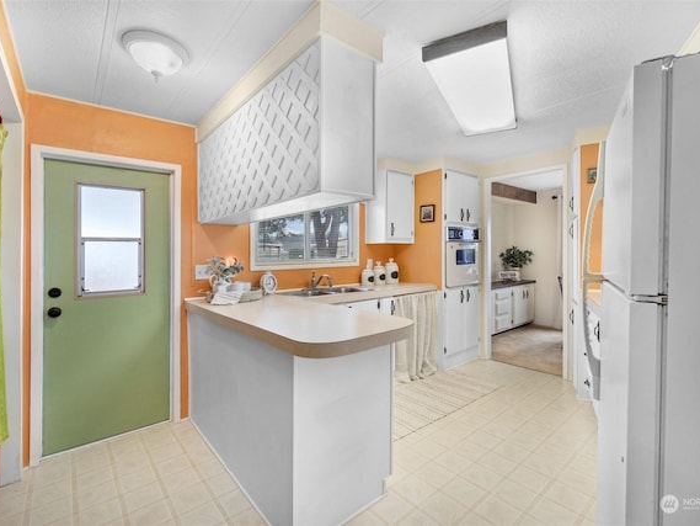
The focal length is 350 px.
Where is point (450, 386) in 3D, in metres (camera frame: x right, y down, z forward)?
(0.99, 1.21, 3.38)

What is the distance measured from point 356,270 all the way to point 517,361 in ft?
7.27

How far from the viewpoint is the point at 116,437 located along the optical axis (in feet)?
8.36

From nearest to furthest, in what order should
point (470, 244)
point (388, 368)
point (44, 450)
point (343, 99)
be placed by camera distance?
point (343, 99) → point (388, 368) → point (44, 450) → point (470, 244)

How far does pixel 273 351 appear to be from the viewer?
1.64 m

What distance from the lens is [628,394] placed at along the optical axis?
77cm

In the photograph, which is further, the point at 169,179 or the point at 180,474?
the point at 169,179

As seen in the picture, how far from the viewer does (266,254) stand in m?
3.30

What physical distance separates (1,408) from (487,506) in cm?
267

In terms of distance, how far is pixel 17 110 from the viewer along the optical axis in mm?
1931

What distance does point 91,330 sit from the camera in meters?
2.48

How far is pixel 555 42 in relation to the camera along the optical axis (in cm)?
173

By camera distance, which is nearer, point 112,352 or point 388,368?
point 388,368

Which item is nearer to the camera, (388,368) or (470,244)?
(388,368)

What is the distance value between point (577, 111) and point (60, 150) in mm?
3638

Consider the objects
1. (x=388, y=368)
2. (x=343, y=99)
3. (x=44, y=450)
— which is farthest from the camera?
(x=44, y=450)

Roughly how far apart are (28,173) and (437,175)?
347cm

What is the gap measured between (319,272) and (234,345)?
1.71m

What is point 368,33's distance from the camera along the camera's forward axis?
5.24 ft

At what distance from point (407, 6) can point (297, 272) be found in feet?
8.05

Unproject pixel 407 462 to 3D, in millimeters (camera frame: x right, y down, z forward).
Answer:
(364, 1249, 2166)

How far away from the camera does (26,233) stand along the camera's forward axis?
2195mm

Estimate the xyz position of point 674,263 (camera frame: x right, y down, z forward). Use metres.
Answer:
(0.68, 0.00, 0.71)
